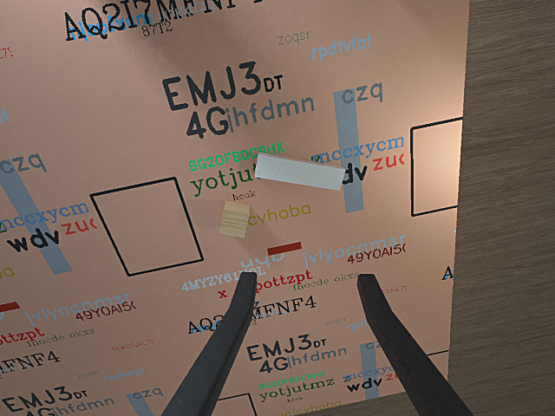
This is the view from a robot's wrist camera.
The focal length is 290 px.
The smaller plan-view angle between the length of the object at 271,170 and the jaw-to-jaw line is 11°.
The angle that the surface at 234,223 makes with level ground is 0°.
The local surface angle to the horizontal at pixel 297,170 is 0°.
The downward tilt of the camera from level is 67°.
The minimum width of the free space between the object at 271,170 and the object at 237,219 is 0.039 m.
